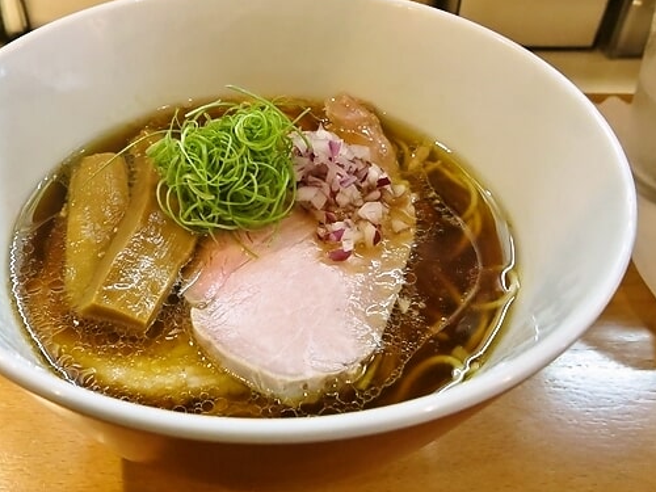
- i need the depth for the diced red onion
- 35.4 cm.
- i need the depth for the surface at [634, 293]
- 37.6 cm.
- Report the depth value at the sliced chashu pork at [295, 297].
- 33.4 cm.
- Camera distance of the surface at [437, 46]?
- 36.0 cm.
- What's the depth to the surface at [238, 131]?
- 35.0 cm.
